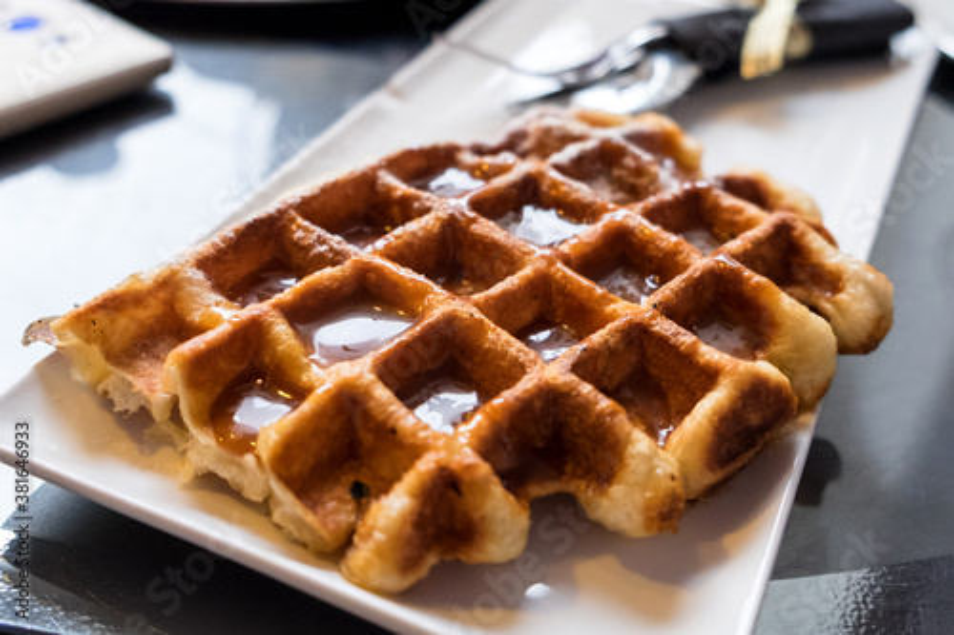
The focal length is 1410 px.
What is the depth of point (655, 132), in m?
0.27
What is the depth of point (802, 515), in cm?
22.8
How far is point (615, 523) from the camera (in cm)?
20.2
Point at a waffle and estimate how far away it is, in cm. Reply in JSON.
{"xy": [485, 338], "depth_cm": 21.7}
